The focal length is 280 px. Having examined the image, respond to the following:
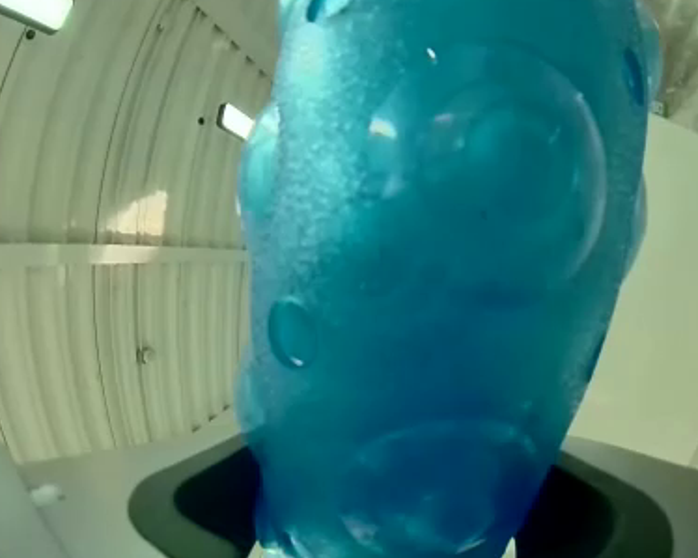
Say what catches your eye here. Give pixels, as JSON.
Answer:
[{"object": "mat", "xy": [437, 252]}]

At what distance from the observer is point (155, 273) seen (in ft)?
5.524

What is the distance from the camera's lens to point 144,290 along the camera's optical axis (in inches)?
63.76

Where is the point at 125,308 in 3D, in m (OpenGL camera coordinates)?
(-1.353, -0.161, -1.514)

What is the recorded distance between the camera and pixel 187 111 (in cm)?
166.1

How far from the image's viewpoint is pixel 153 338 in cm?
169.4

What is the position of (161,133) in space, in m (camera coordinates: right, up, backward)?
(-1.186, 0.910, -1.549)

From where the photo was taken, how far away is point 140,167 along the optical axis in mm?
1485

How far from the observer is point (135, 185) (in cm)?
147.9

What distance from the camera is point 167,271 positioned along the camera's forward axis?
175.7 cm

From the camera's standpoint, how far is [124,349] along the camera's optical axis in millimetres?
1507
